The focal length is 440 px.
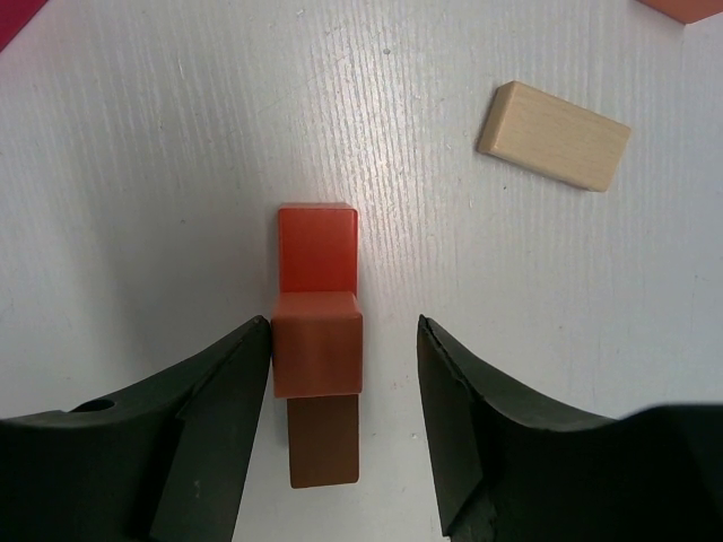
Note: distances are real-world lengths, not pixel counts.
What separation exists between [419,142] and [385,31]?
0.153 ft

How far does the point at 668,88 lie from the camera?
20.2 centimetres

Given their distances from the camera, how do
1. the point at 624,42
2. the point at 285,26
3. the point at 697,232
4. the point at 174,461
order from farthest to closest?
the point at 697,232, the point at 624,42, the point at 285,26, the point at 174,461

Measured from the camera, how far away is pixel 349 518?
0.232 metres

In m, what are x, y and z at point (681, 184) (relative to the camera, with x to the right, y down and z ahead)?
(0.157, -0.046, 0.214)

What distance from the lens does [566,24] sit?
0.189 meters

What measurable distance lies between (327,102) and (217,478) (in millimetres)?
147

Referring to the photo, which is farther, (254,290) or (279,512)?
(279,512)

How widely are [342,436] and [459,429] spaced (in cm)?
10.9

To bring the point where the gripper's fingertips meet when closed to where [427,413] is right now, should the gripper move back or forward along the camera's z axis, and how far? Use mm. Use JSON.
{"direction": "back", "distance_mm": 24}

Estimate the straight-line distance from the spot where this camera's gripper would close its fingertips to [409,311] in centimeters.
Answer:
6.7

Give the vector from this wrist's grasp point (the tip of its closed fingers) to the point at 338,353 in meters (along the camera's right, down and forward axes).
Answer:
(-0.001, 0.008, -0.004)

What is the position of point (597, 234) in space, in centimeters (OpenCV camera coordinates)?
(11.5, -2.1, 21.4)

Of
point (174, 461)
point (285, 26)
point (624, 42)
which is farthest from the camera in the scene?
point (624, 42)

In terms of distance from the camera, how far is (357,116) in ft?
0.610

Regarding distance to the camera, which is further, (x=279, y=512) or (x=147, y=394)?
(x=279, y=512)

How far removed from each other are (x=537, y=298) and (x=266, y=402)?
0.141m

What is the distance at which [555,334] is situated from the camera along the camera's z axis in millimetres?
224

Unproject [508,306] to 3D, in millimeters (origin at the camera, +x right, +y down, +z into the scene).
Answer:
(72, 14, 217)

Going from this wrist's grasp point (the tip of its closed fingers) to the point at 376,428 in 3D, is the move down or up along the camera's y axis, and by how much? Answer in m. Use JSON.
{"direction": "down", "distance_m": 0.059}

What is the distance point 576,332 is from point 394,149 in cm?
13.2

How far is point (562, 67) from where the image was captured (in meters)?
0.193

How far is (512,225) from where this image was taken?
207 millimetres

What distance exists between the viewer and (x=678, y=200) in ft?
0.710

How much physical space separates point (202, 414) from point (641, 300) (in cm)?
22.5

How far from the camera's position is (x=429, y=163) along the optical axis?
195 mm

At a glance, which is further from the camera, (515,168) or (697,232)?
(697,232)
